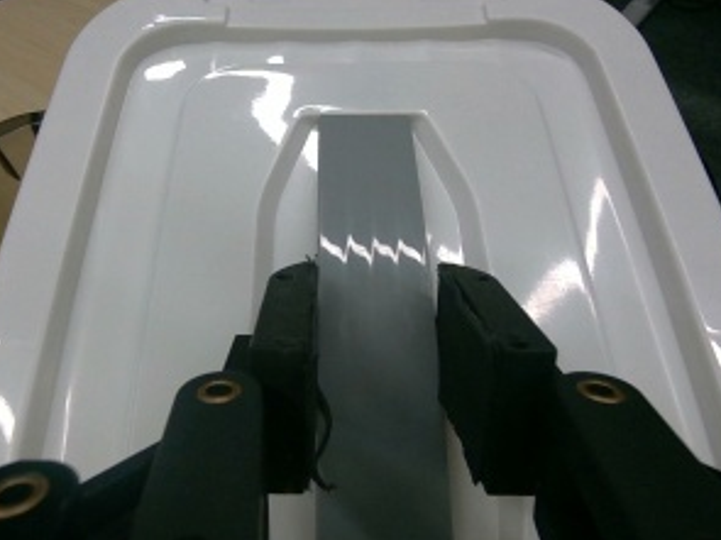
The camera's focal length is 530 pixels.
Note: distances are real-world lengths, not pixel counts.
> What's the length of the vector from the spot at <135, 223> to the spot at <108, 257>?
About 1.5 centimeters.
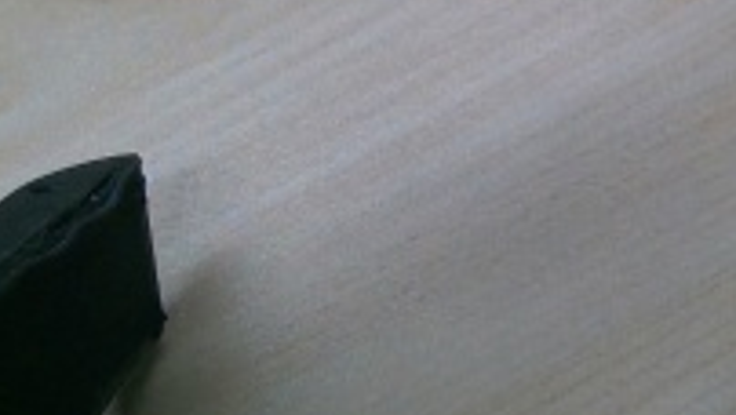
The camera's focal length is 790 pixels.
> What's the length of the vector from the spot at <209, 307> to the spot at <296, 103>?
About 3.1 centimeters.
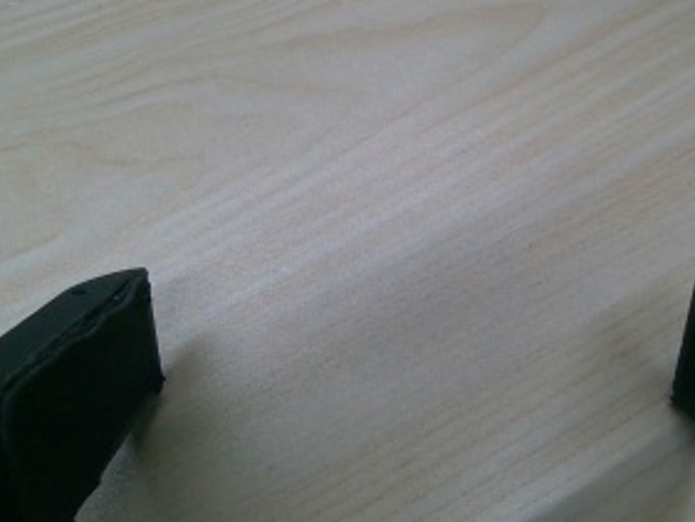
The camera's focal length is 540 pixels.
> What's the length of the vector from the spot at <184, 303> to the spot at <169, 206>?
About 2.3 centimeters.
